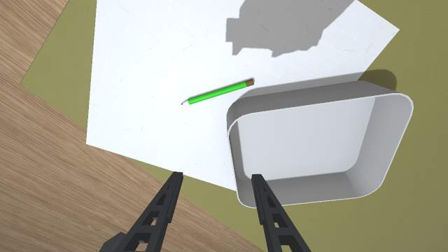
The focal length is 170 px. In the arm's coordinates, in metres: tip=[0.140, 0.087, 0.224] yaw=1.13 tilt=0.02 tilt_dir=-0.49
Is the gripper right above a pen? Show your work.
Pen: pixel (219, 92)
Where the gripper would land: (220, 91)
Gap right in the picture ≈ -0.002 m
Gap up in the picture ≈ 0.000 m
Picture right, in the arm's axes = (cos(yaw), sin(yaw)) = (cos(1.13), sin(1.13)) = (0.427, 0.904)
Picture up, in the arm's axes = (-sin(yaw), cos(yaw)) = (-0.904, 0.427)
Move = gap right × picture right + gap up × picture up = -0.002 × (0.427, 0.904) + 0.000 × (-0.904, 0.427) = (-0.001, -0.002) m
Goal = tip + move = (0.140, 0.087) + (-0.001, -0.002) = (0.139, 0.085) m
Length of the move = √((-0.001)² + (-0.002)²) = 0.002 m
Lined up (within 0.02 m)? 0.002 < 0.02, so yes
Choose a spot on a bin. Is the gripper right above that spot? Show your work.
Bin: pixel (316, 141)
Where the gripper would land: (220, 91)
Gap right in the picture ≈ 0.184 m
Gap up in the picture ≈ -0.089 m
Picture right, in the arm's axes = (cos(yaw), sin(yaw)) = (cos(1.13), sin(1.13)) = (0.427, 0.904)
Picture up, in the arm's axes = (-sin(yaw), cos(yaw)) = (-0.904, 0.427)
Move = gap right × picture right + gap up × picture up = 0.184 × (0.427, 0.904) + (-0.089) × (-0.904, 0.427) = (0.159, 0.128) m
Goal = tip + move = (0.140, 0.087) + (0.159, 0.128) = (0.299, 0.215) m
Length of the move = √(0.159² + 0.128²) = 0.204 m
Lined up (within 0.02 m)? 0.204 ≥ 0.02, so no
